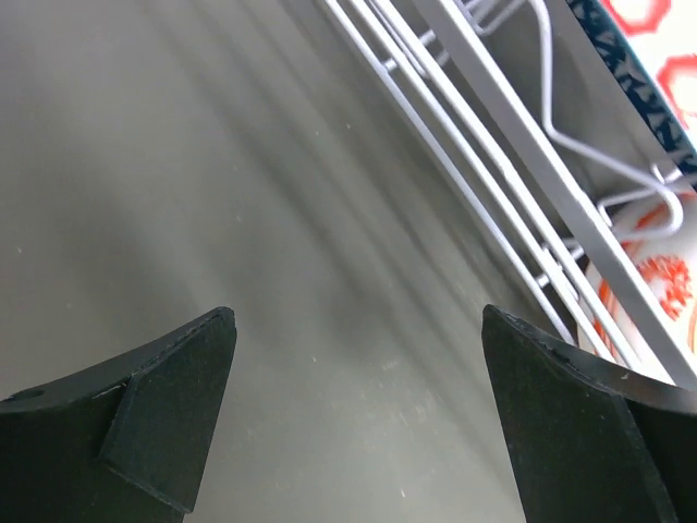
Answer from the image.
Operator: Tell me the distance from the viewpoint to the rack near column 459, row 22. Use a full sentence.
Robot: In this image, the depth of the rack near column 459, row 22 is roughly 10.0 cm.
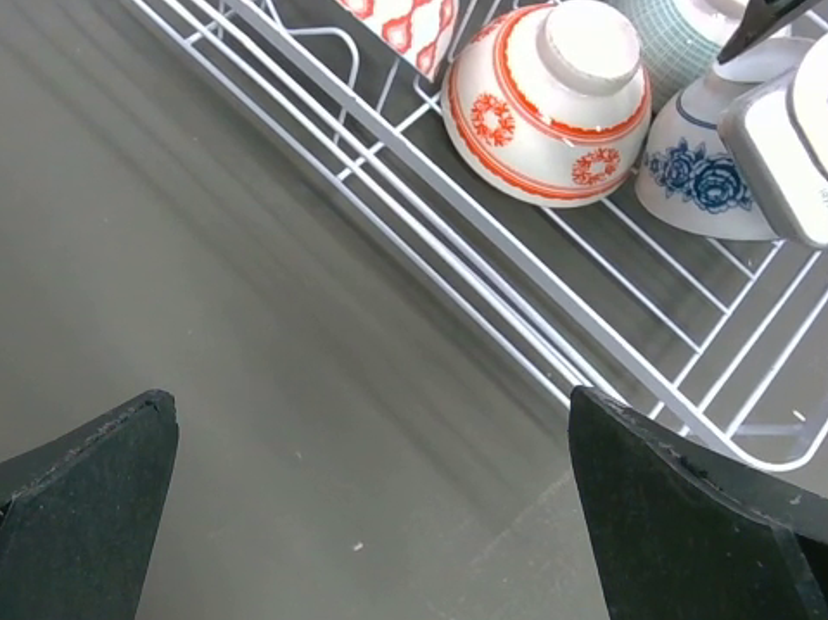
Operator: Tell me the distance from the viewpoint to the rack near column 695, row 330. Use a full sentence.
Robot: In this image, the depth of the rack near column 695, row 330 is roughly 37.0 cm.
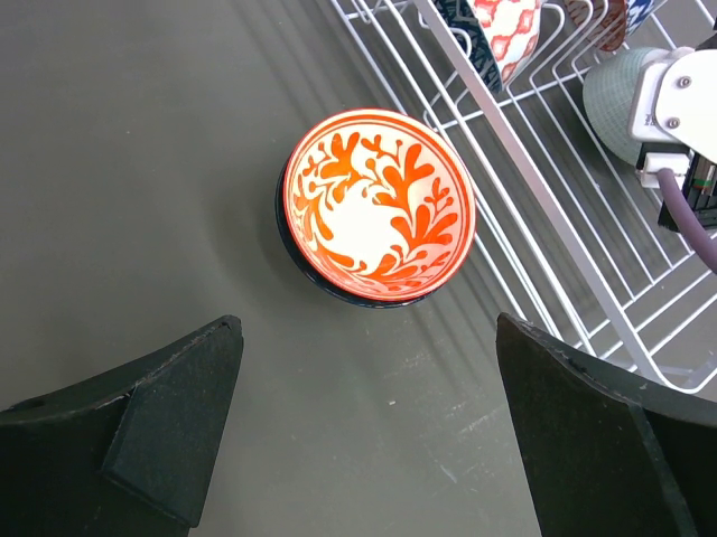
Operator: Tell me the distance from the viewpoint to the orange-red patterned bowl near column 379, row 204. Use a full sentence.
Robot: In this image, the depth of the orange-red patterned bowl near column 379, row 204 is roughly 29.6 cm.
